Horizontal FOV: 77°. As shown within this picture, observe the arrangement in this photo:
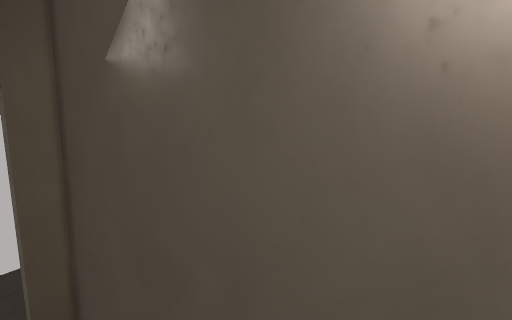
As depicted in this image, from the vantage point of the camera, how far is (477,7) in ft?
1.701

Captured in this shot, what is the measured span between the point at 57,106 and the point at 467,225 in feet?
5.180

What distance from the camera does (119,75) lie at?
1126mm

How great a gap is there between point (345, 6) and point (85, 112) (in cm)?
110.4

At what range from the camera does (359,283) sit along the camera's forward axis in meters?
0.717

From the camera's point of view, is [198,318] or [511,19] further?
[198,318]

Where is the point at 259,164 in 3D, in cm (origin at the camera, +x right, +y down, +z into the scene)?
(0.9, 1.2, 82.8)

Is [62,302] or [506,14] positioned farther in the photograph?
[62,302]

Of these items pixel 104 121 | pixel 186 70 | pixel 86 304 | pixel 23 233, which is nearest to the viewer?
pixel 186 70

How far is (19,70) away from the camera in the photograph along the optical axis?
4.264ft

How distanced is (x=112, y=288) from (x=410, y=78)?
1.425 m

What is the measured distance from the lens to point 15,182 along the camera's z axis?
1.364m

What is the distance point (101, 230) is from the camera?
4.549 feet

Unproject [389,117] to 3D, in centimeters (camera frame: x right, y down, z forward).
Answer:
(26.0, -8.3, 62.4)

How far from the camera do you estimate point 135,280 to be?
1.286 meters

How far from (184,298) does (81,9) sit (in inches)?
44.27

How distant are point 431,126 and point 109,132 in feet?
3.571

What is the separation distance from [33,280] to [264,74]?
149.8 cm

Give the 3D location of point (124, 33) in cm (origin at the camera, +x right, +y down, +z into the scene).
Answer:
(-44.0, -42.3, 107.1)

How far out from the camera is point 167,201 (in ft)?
3.545

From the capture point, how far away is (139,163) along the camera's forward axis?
1.141 m

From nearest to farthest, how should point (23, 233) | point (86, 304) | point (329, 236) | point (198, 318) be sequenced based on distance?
point (329, 236), point (198, 318), point (23, 233), point (86, 304)
